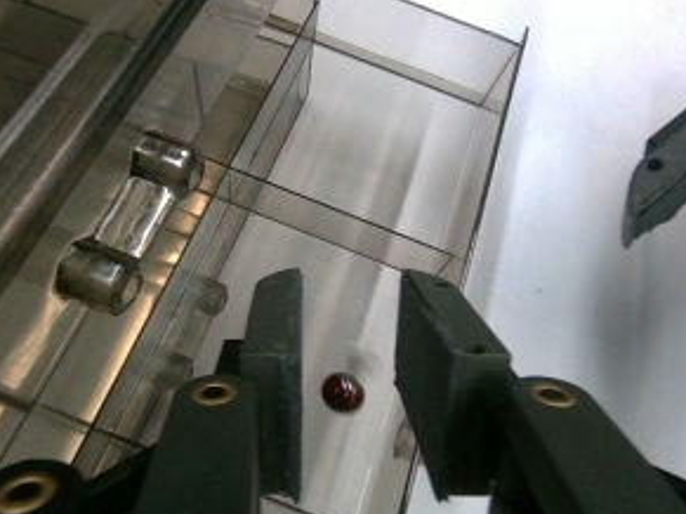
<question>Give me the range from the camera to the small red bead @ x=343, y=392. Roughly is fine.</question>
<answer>Its depth is about 15 centimeters.</answer>
